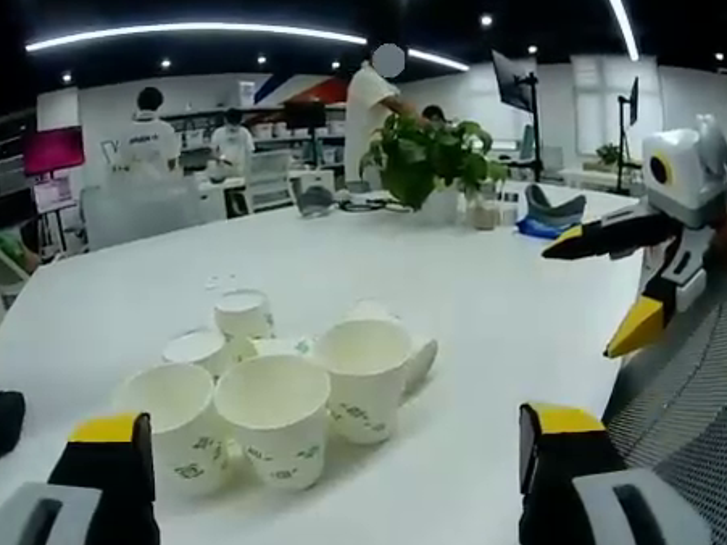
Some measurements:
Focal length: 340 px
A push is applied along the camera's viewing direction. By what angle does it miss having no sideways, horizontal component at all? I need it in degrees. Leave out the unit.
69
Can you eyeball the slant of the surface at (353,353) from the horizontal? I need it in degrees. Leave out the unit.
28
